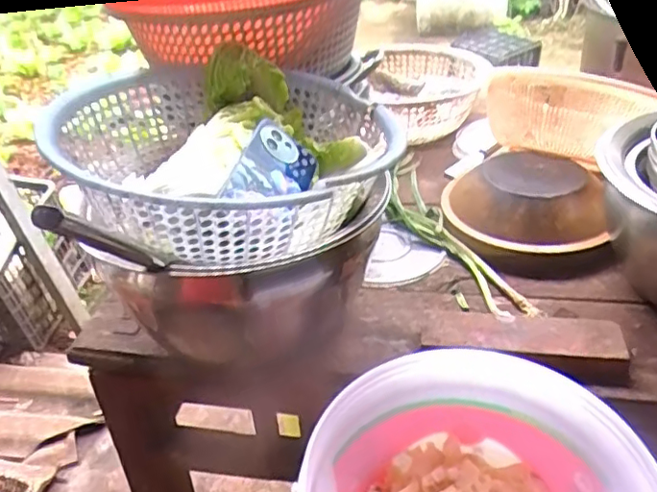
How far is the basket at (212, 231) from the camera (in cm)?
61.8
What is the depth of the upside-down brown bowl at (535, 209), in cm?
77.2
